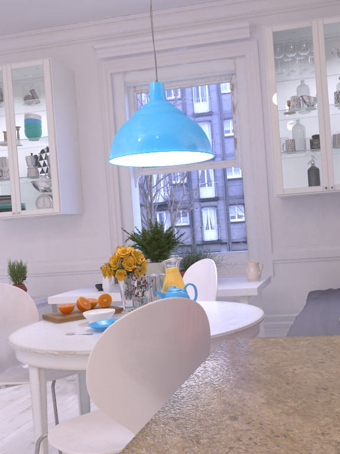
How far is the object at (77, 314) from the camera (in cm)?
268.1
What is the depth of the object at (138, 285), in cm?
243.0
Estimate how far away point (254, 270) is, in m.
3.812
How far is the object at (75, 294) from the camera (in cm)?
270.7
